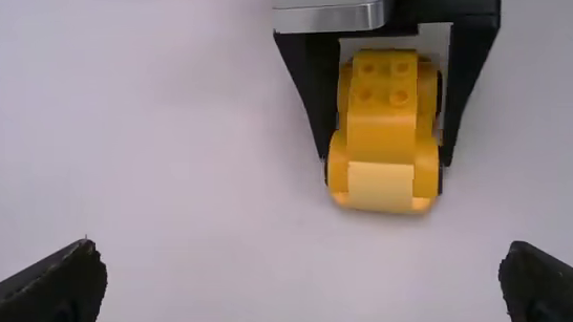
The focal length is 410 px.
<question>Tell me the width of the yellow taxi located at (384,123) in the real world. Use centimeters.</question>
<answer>5.3cm</answer>
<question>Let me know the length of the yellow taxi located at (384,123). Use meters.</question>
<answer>0.082m</answer>
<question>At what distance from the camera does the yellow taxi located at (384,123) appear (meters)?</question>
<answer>0.193m</answer>
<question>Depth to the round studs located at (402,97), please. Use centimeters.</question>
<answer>19.4cm</answer>
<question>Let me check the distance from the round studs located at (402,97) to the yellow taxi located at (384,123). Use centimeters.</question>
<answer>1.5cm</answer>
